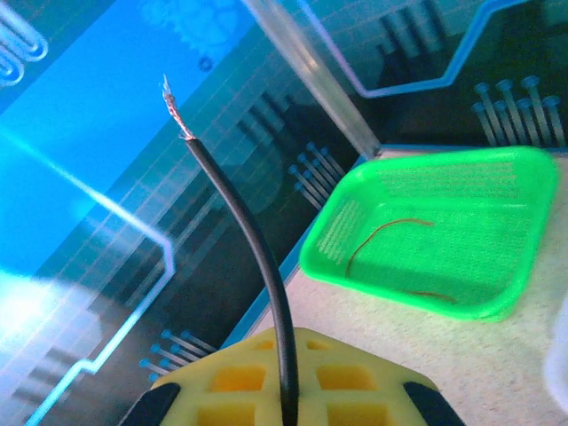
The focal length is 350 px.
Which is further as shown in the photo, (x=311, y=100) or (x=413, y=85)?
(x=311, y=100)

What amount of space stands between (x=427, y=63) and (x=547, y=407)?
0.52 metres

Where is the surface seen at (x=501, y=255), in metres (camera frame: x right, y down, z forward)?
(0.315, 0.056, 0.500)

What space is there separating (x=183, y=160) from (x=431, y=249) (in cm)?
49.5

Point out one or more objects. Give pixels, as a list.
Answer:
- single black wire [240,213]

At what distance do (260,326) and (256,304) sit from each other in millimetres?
72

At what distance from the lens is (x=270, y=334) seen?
85 millimetres

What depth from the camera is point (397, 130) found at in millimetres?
812

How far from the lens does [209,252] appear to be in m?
0.76

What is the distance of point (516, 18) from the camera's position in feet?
1.48

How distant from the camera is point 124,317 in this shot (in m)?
0.69

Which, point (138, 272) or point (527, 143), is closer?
point (527, 143)

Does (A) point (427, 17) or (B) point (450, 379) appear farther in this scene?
(A) point (427, 17)

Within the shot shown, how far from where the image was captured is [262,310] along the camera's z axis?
803mm

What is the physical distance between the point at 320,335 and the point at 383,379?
2.2cm

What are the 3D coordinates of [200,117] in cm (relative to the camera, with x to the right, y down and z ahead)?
(-17.1, -19.9, 69.9)

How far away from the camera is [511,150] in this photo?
0.48 metres

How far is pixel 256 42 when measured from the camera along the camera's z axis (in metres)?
0.73
